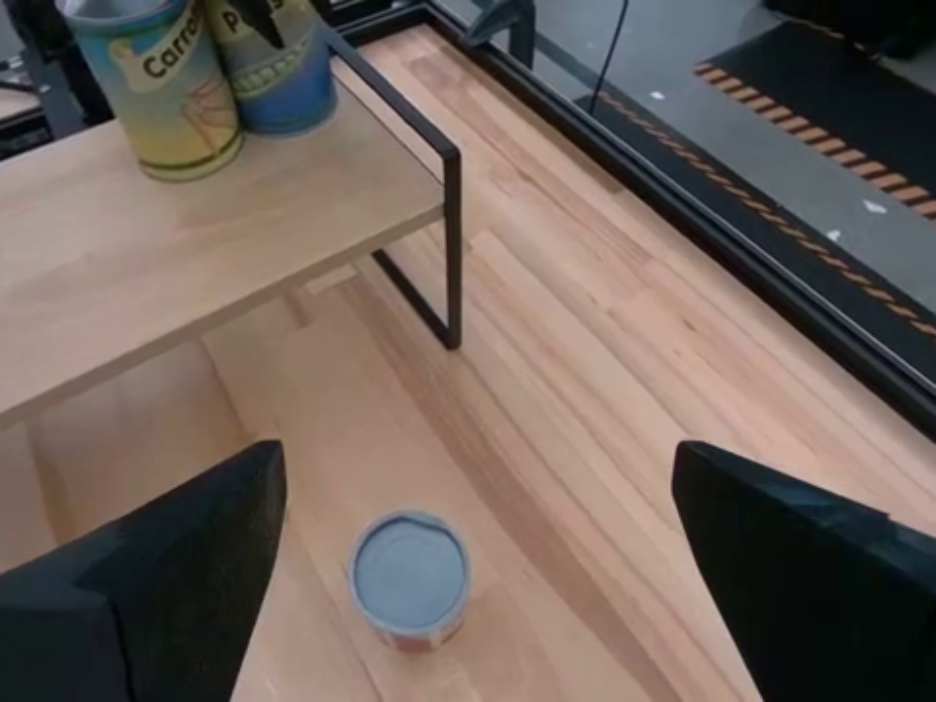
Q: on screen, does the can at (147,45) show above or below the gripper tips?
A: above
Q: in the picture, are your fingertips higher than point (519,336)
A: no
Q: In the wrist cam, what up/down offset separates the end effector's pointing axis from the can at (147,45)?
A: 0.090 m up
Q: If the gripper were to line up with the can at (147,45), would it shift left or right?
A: left
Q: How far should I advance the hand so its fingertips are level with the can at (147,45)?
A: 0.258 m
